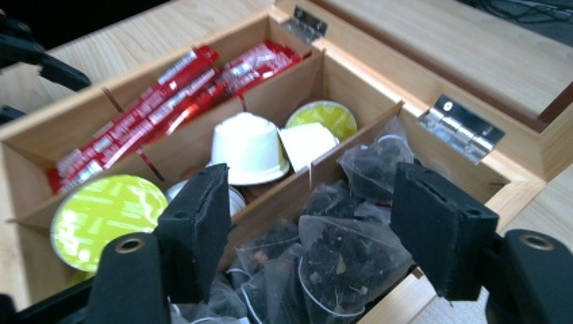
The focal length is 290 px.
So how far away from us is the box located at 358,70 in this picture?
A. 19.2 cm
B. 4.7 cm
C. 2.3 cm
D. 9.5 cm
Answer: A
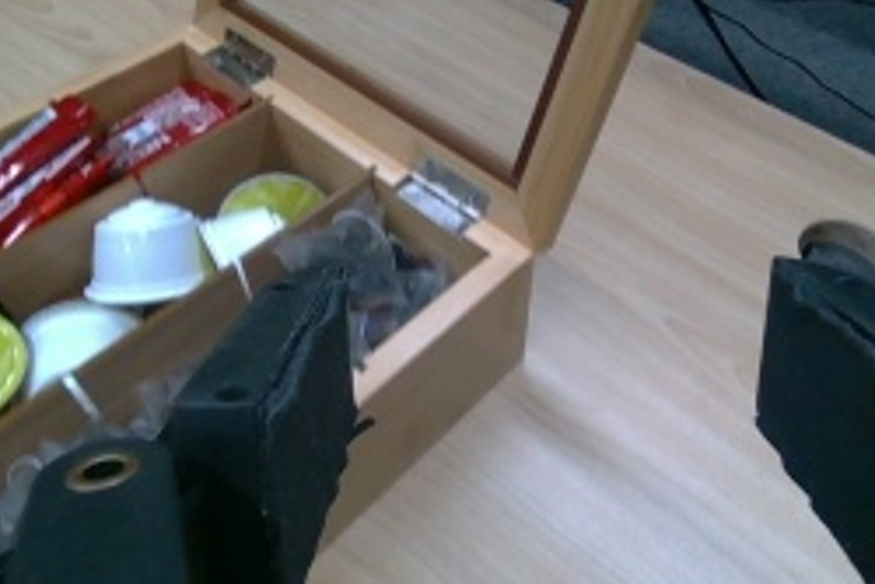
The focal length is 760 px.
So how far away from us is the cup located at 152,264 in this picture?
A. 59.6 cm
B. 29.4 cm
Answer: B
